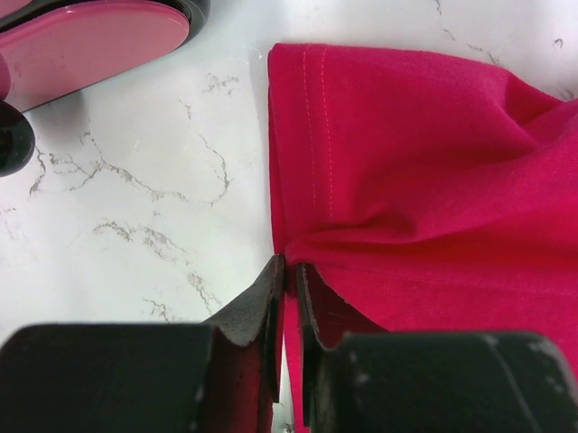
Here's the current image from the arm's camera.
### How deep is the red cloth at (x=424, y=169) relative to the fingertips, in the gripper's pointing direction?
1.9 cm.

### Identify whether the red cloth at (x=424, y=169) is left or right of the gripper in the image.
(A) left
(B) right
B

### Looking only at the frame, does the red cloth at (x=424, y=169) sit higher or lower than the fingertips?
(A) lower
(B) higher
B

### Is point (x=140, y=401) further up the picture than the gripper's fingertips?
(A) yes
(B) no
B

